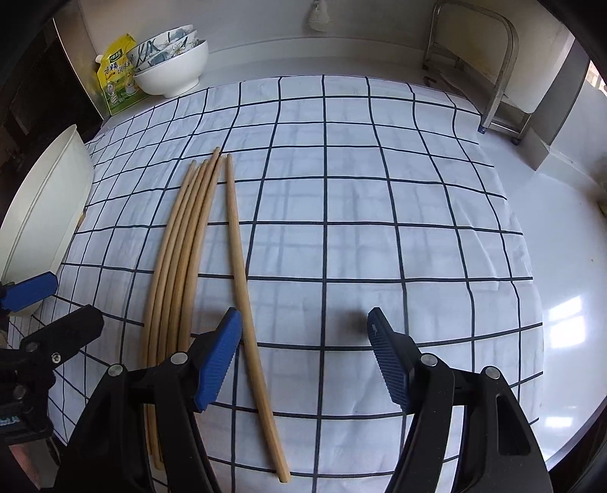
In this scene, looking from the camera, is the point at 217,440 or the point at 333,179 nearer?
the point at 217,440

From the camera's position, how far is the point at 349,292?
0.13 meters

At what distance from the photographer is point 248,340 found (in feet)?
0.39

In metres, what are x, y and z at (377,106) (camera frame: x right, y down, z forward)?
(0.074, -0.154, 0.192)

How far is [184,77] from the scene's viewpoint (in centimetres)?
23.7

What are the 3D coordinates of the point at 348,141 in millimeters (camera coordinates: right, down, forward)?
(38, -100, 180)

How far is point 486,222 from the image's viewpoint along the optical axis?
0.14 metres

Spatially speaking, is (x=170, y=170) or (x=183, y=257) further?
(x=170, y=170)

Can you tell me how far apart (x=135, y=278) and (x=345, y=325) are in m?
0.15

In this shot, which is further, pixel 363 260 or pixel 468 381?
pixel 363 260

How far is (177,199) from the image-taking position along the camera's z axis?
0.533 feet

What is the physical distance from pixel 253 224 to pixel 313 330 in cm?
7.8

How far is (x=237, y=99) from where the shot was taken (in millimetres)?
209

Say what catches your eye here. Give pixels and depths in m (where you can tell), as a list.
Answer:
- worktop (562, 266)
- creased cotton-like cloth (342, 212): 0.150 m

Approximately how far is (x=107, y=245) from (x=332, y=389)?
213 mm

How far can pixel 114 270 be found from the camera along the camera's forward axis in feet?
0.47

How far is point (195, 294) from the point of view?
0.438 ft

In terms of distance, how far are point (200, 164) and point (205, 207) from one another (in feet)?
0.19
